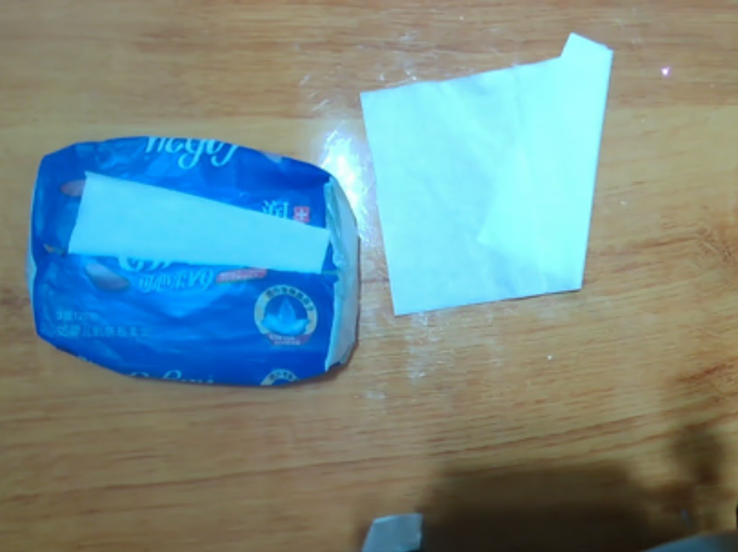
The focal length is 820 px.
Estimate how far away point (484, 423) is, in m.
0.428
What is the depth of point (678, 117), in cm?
42.3
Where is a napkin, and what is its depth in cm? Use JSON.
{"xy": [488, 182], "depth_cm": 42.3}
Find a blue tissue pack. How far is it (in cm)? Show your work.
Location: (193, 273)
Opposite edges: (28, 248), (358, 273)
Size in the image = √((358 − 28)² + (273 − 248)²) = 331 px
True size ≈ 15.1 cm
Depth = focal length × true size / size in the image = 820 × 15.1 / 331 = 37.4 cm
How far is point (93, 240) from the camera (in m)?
0.381
